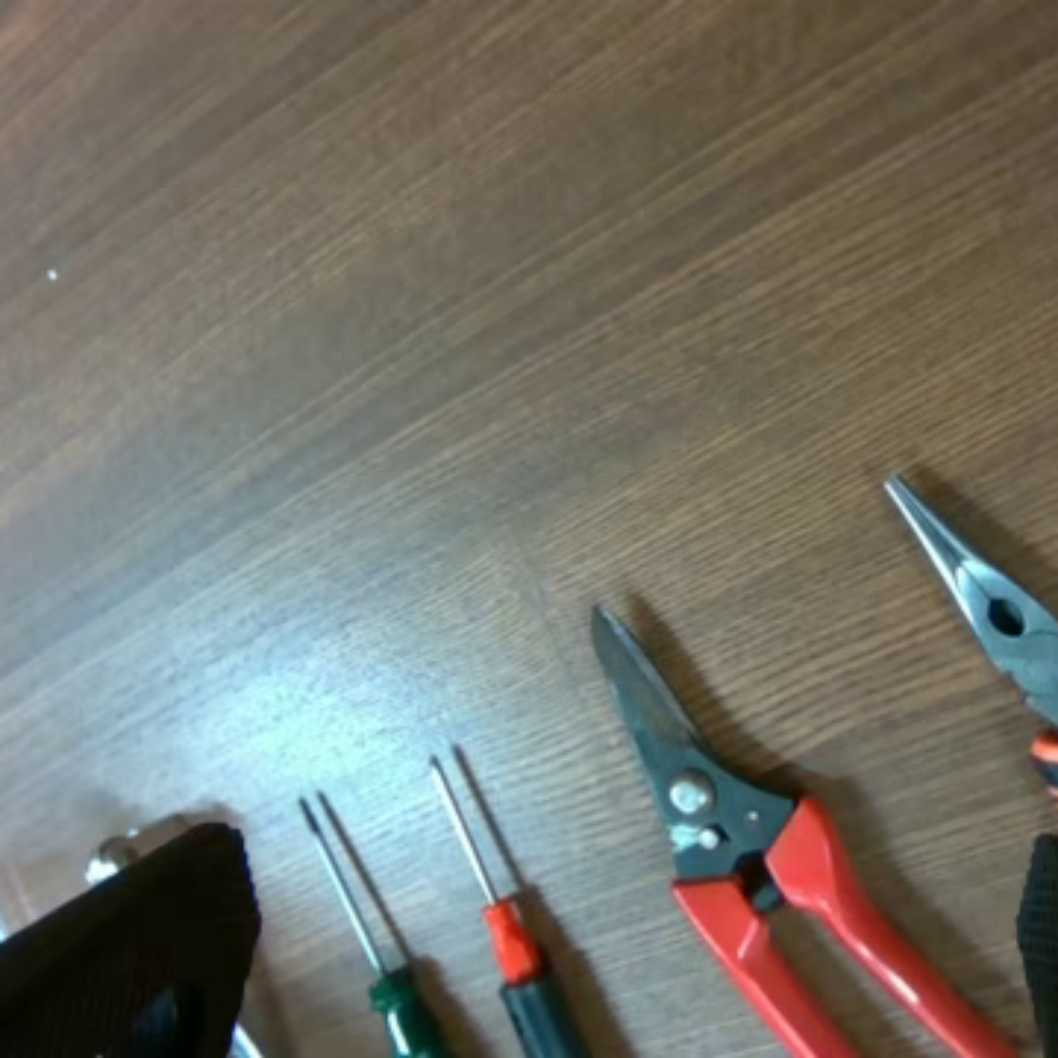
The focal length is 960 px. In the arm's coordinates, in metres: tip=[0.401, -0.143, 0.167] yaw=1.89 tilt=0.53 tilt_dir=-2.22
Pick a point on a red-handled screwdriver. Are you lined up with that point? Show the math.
Red-handled screwdriver: at (530, 994)
Going straight down, the gripper lands at: (840, 651)
Gap right in the image ≈ -0.090 m
Gap up in the image ≈ -0.105 m
Image right, in the arm's axes = (cos(yaw), sin(yaw)) = (cos(1.89), sin(1.89)) = (-0.314, 0.949)
Image up, in the arm's axes = (-sin(yaw), cos(yaw)) = (-0.949, -0.314)
Move = gap right × image right + gap up × image up = -0.090 × (-0.314, 0.949) + (-0.105) × (-0.949, -0.314) = (0.128, -0.052) m
New position = tip + move = (0.401, -0.143) + (0.128, -0.052) = (0.529, -0.195) m
Distance to move = √(0.128² + (-0.052)²) = 0.138 m
Lined up (within 0.02 m)? 0.138 ≥ 0.02, so no
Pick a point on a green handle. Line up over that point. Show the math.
Green handle: at (392, 988)
Going straight down, the gripper lands at: (840, 651)
Gap right in the image ≈ -0.142 m
Gap up in the image ≈ -0.115 m
Image right, in the arm's axes = (cos(yaw), sin(yaw)) = (cos(1.89), sin(1.89)) = (-0.314, 0.949)
Image up, in the arm's axes = (-sin(yaw), cos(yaw)) = (-0.949, -0.314)
Move = gap right × image right + gap up × image up = -0.142 × (-0.314, 0.949) + (-0.115) × (-0.949, -0.314) = (0.154, -0.099) m
New position = tip + move = (0.401, -0.143) + (0.154, -0.099) = (0.555, -0.242) m
Distance to move = √(0.154² + (-0.099)²) = 0.183 m
Lined up already (within 0.02 m)? 0.183 ≥ 0.02, so no
